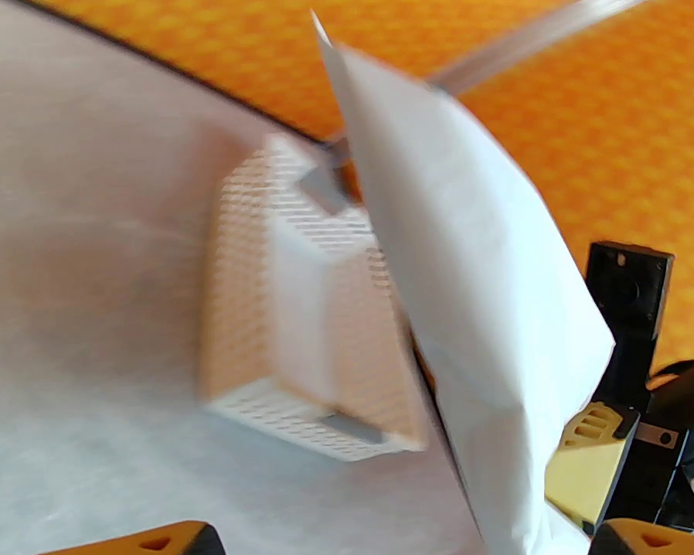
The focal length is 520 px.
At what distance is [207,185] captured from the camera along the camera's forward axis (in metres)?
0.53

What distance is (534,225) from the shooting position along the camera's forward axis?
0.470ft

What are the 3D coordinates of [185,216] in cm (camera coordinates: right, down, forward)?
(-15.5, -5.9, 47.8)

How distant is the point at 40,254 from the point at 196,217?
0.20 m

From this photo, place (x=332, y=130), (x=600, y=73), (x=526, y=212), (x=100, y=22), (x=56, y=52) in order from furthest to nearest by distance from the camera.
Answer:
(x=332, y=130), (x=600, y=73), (x=100, y=22), (x=56, y=52), (x=526, y=212)

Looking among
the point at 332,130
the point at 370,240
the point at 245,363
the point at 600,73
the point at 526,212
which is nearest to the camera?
the point at 526,212

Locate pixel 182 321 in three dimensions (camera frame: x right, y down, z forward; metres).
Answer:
(-0.137, 0.035, 0.413)

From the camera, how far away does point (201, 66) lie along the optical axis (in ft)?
2.00

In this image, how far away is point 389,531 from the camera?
0.51 m

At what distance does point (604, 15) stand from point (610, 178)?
288 millimetres

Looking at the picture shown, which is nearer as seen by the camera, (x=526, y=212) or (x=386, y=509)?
(x=526, y=212)

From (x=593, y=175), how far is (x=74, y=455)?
0.74 meters

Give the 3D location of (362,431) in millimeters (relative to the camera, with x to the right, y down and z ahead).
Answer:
(12, 124, 408)

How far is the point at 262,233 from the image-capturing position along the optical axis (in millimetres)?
430

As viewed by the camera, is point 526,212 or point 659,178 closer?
point 526,212

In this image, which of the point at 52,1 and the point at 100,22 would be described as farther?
the point at 100,22

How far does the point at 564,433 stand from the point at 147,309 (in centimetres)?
31.7

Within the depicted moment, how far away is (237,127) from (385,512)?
1.629ft

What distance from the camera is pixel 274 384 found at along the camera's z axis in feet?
1.16

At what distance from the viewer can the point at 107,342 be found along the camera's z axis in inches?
13.22

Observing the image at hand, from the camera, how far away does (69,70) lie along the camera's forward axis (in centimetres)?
40.6

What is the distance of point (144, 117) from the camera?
18.95 inches

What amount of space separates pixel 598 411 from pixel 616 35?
0.74m
